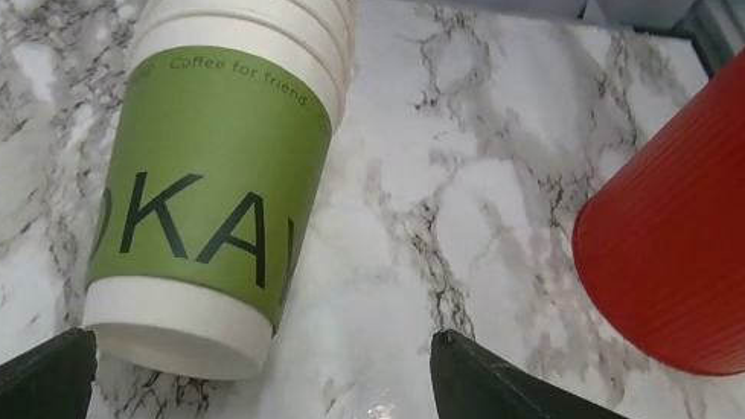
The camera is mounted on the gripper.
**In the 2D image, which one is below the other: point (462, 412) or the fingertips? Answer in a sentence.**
In the 2D image, point (462, 412) is below the fingertips.

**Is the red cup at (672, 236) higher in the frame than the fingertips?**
Yes.

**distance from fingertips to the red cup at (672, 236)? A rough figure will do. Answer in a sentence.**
The separation between the fingertips and the red cup at (672, 236) measures 181 mm.

